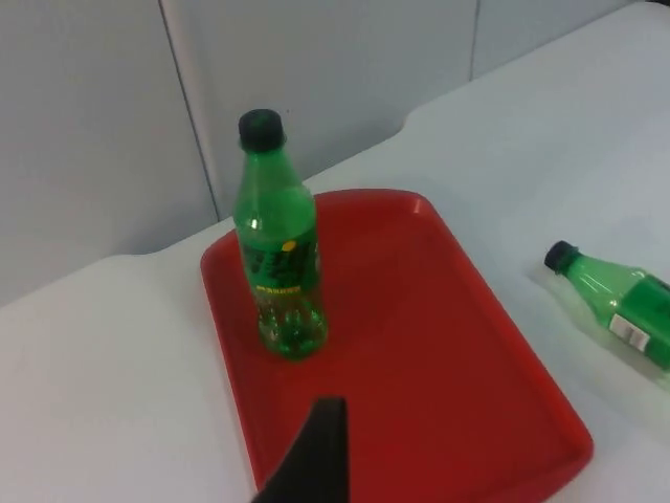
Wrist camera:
For the dark green label seen at (283, 267), the width is 59 millimetres.
In reality, the bottle seen at (275, 210) is 58 millimetres wide.
From where the picture was taken, the red tray seen at (459, 416) is about 534 millimetres away.
The dark green label seen at (283, 267) is at a depth of 485 millimetres.
